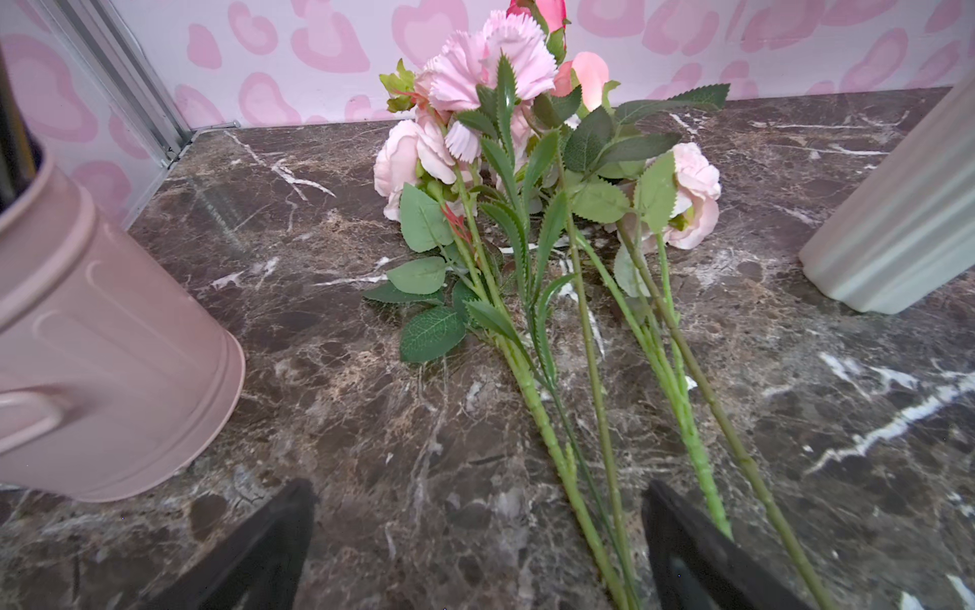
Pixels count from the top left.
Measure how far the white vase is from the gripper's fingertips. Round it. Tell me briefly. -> approx 25 cm
